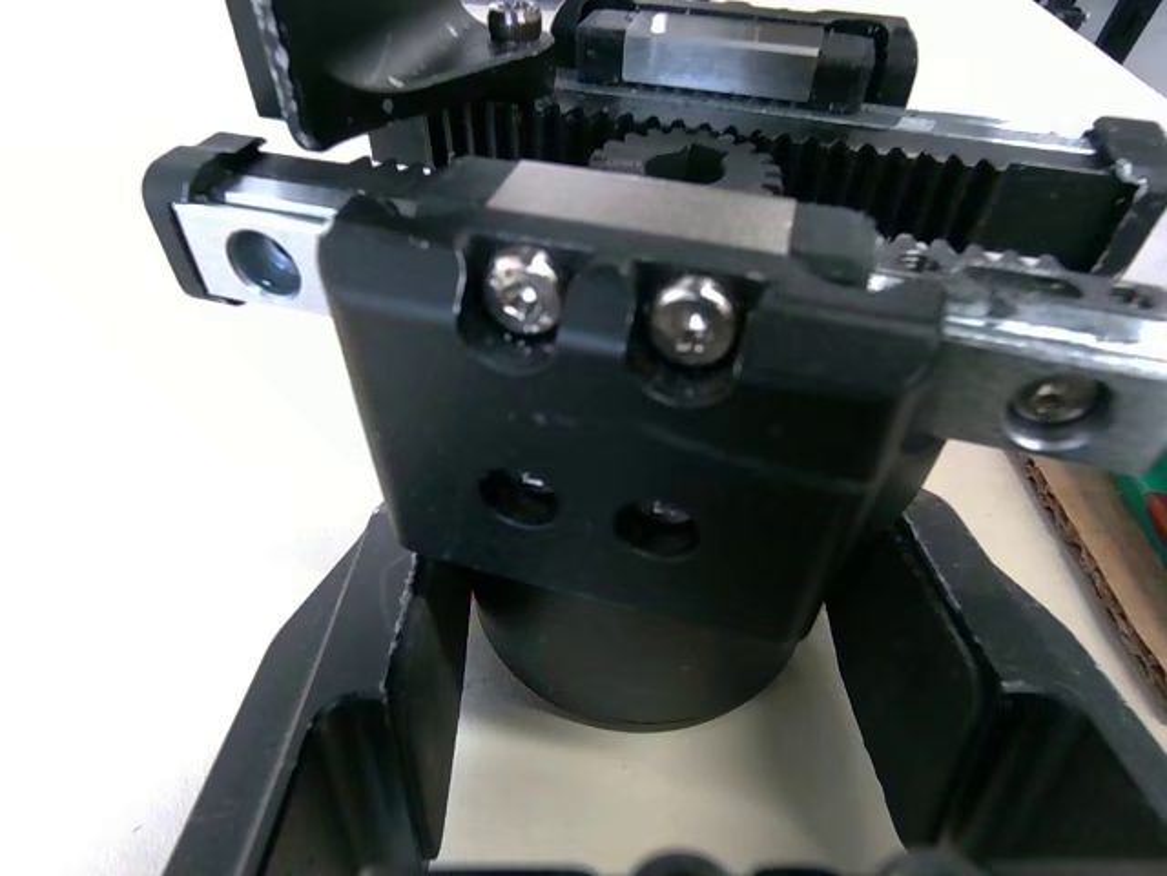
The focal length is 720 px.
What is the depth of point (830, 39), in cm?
7.1
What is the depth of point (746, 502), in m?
0.055
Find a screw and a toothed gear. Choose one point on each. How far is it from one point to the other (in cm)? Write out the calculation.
Screw: at (524, 300), depth ≈ 5.3 cm
Toothed gear: at (682, 156), depth ≈ 6.7 cm
Offset across the image ≈ 2.1 cm
Depth offset = 6.7 − 5.3 = 1.4 cm
Distance = √(offset across the image² + depth offset²) = √(2.1² + 1.4²) = 2.5 cm
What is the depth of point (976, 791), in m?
0.062
